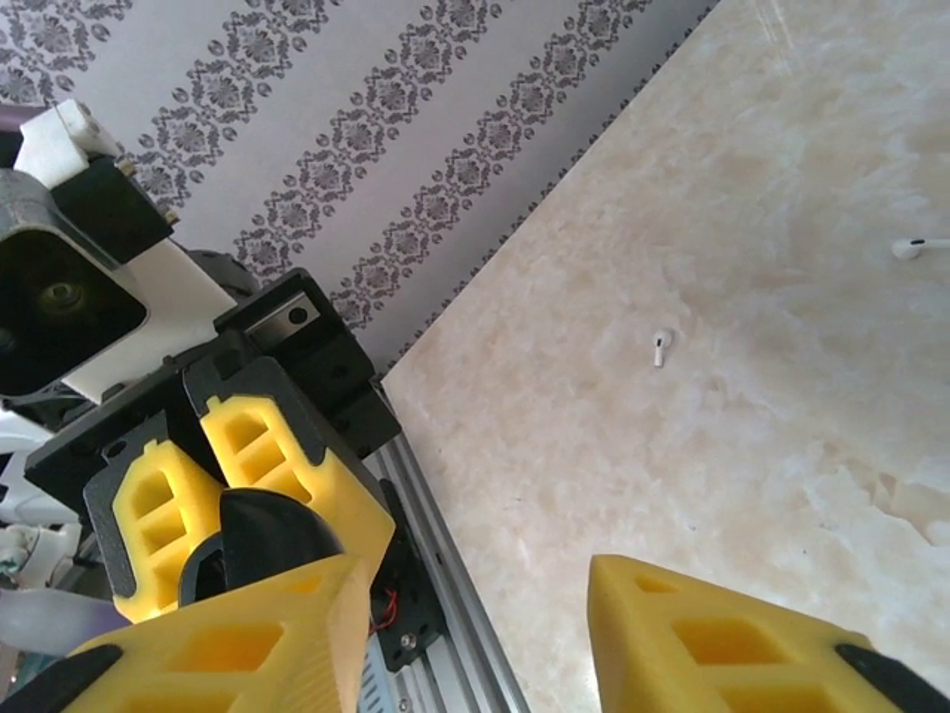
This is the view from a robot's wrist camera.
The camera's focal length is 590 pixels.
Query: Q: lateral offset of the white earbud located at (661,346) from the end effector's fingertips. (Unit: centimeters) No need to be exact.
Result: Right 16 cm
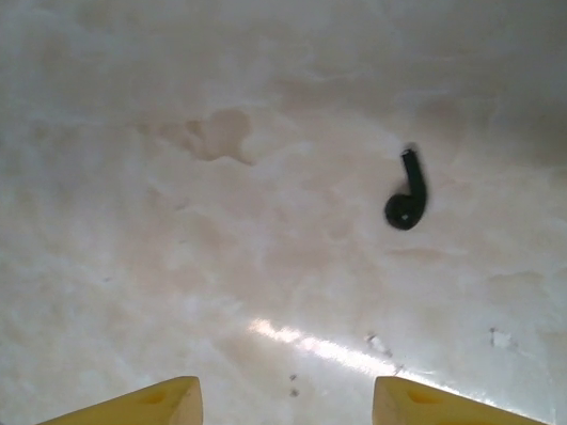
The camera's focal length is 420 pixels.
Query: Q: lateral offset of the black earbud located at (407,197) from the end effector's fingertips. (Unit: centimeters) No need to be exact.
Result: Right 5 cm
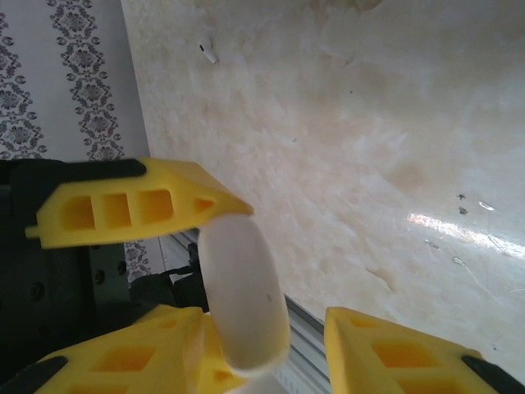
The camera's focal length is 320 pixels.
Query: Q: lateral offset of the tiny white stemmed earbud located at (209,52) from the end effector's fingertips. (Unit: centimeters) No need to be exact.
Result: Left 6 cm
